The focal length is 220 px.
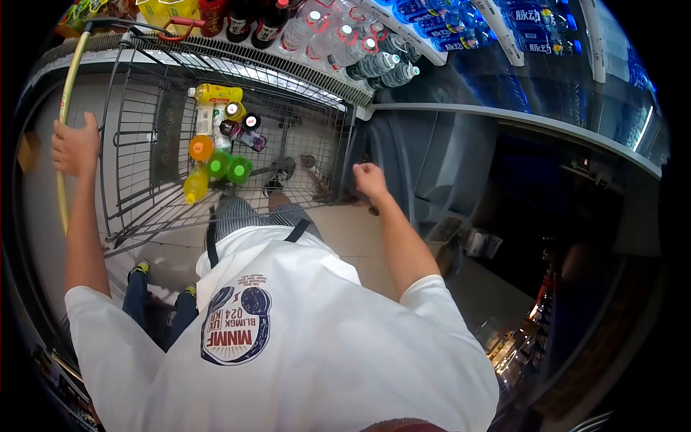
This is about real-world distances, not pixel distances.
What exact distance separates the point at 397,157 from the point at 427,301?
2.104ft

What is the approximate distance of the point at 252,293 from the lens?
0.237 m

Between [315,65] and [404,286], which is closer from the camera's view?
[404,286]

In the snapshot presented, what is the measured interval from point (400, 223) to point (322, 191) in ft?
3.000

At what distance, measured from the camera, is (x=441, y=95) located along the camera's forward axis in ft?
2.244

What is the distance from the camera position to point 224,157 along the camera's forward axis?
623mm

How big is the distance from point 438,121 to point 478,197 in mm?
377

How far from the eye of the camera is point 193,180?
22.56 inches

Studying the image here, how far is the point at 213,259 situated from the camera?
1.361 feet

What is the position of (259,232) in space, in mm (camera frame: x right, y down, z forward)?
(-176, 39, 470)

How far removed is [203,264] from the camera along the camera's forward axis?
1.359 feet

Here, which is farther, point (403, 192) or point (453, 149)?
point (403, 192)

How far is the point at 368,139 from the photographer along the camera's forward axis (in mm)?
969

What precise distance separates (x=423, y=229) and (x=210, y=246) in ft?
2.242

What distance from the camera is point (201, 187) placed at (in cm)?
59.6

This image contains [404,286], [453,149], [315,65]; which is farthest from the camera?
[315,65]

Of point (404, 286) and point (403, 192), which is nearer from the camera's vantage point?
point (404, 286)

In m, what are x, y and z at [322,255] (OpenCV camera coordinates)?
(-0.030, 0.080, 0.426)

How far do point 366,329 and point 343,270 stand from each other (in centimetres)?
19.5

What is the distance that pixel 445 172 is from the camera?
69.1 centimetres

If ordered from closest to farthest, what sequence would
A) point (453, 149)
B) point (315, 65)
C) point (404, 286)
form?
1. point (404, 286)
2. point (453, 149)
3. point (315, 65)

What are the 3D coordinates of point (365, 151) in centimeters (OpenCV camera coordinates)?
(12.5, -28.6, 97.4)

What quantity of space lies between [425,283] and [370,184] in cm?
27.1
